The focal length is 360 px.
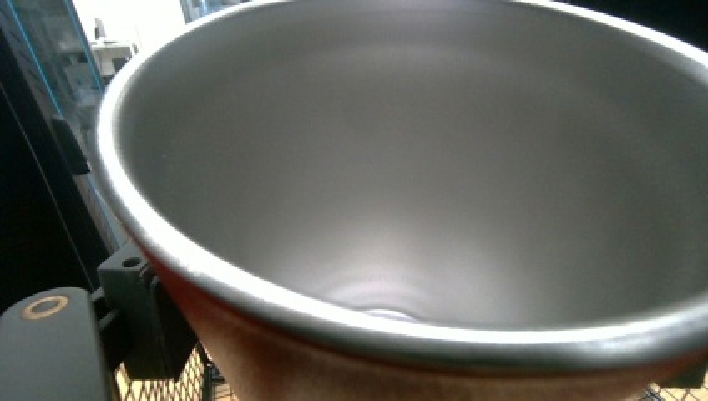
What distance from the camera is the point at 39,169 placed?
3.233 ft

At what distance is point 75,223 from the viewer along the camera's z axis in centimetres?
110.0

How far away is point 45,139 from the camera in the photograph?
1010 mm

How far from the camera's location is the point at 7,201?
0.996 m

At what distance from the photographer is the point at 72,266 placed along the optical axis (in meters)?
1.125

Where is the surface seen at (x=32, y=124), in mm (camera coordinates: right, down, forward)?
(-870, -206, 972)

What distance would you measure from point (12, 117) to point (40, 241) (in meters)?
0.365

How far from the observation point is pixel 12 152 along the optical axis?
3.129 feet

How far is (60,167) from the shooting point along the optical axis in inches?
41.50

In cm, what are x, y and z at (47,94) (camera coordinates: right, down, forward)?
(-89.9, -31.2, 105.4)

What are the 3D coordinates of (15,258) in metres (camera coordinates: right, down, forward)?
(-1.000, 0.169, 1.063)

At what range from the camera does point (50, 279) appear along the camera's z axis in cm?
112.2

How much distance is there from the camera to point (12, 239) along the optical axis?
3.411 ft
